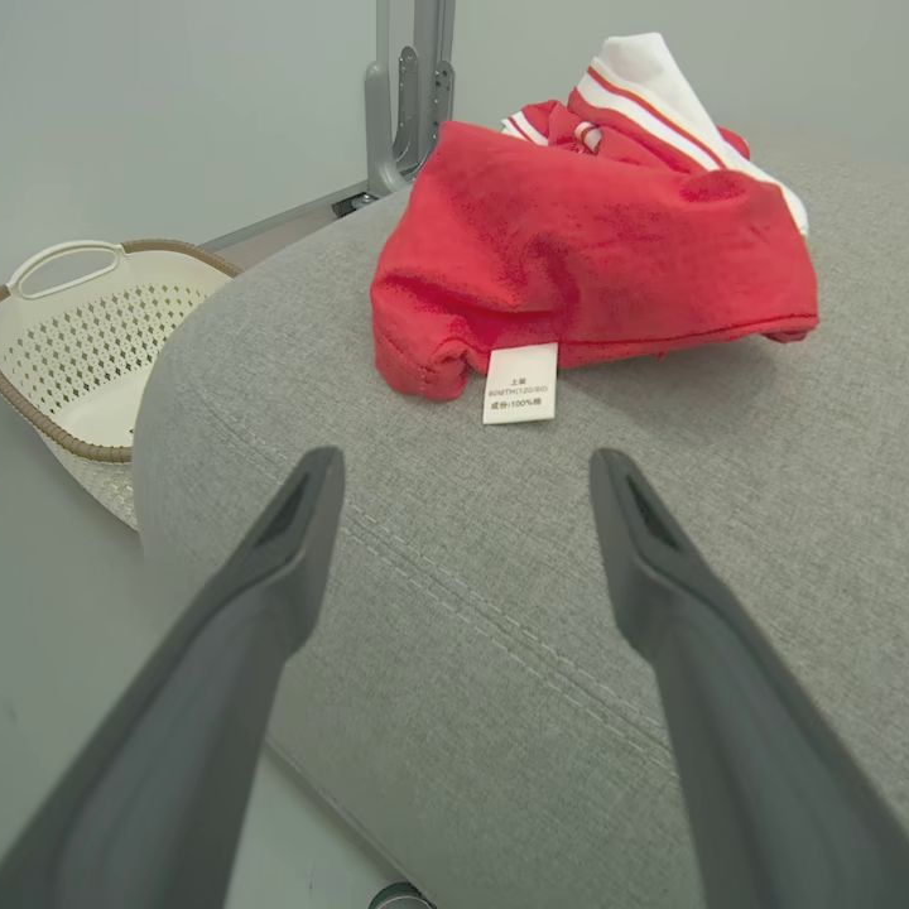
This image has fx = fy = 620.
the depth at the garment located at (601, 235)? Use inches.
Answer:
7.3 inches
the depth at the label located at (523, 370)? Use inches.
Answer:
8.6 inches
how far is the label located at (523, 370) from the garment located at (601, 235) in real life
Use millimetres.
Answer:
53 millimetres
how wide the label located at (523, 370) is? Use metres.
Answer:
0.024 metres
